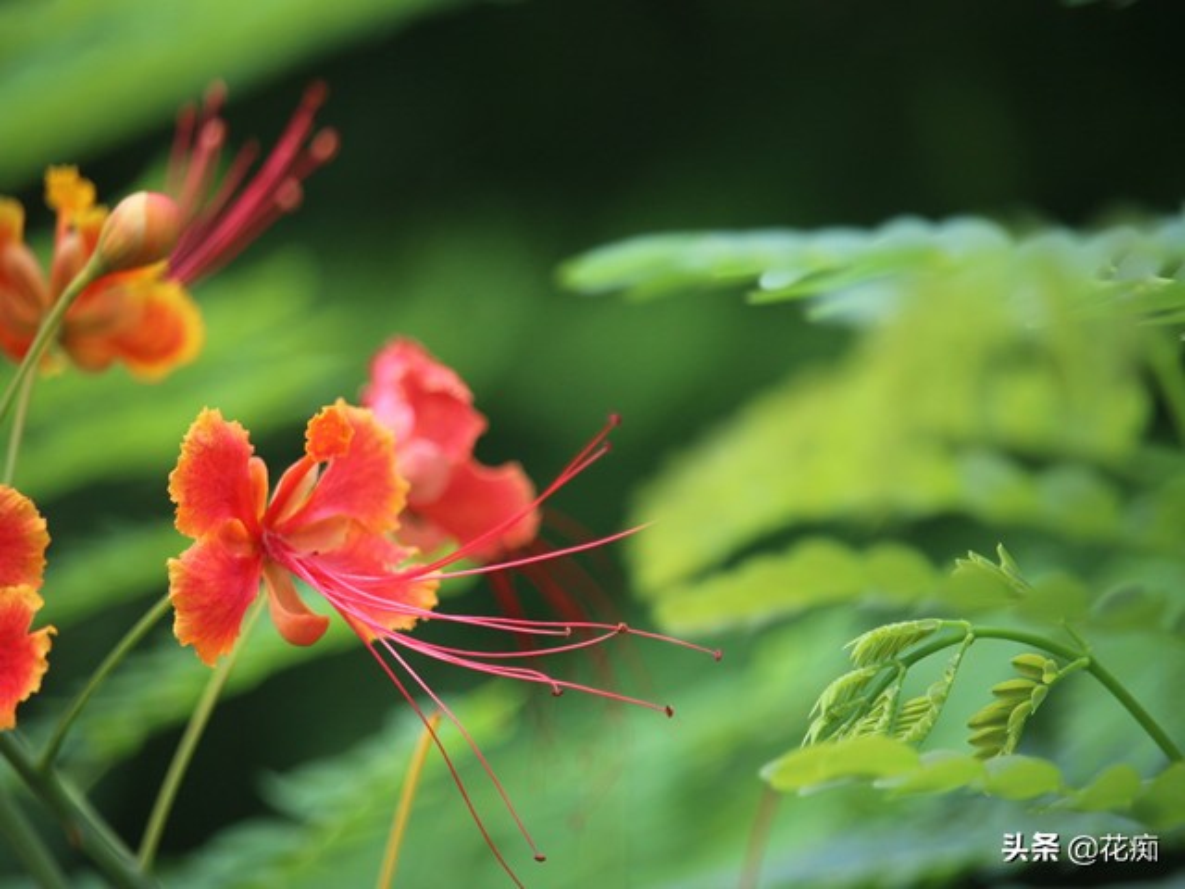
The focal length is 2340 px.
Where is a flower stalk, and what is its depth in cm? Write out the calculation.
Location: (189, 745)
Edge pixels: (139, 863), (258, 601)
Span in the image = sqrt((258 - 139)**2 + (863 - 601)**2) = 288 px
True span ~ 4.6 cm
Depth = focal length * true span / span in the image = 2340 * 4.6 / 288 = 37.4 cm
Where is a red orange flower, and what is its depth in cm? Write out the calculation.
Location: (469, 486)
Edge pixels: (376, 356), (606, 675)
Span in the image = sqrt((606 - 376)**2 + (675 - 356)**2) = 393 px
True span ~ 6.8 cm
Depth = focal length * true span / span in the image = 2340 * 6.8 / 393 = 40.5 cm
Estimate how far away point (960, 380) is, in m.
0.475
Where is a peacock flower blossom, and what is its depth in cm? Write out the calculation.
Location: (347, 560)
Edge pixels: (169, 478), (669, 712)
Span in the image = sqrt((669 - 169)**2 + (712 - 478)**2) = 552 px
True span ~ 8.6 cm
Depth = focal length * true span / span in the image = 2340 * 8.6 / 552 = 36.5 cm
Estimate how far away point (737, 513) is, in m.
0.521
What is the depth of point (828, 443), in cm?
50.8
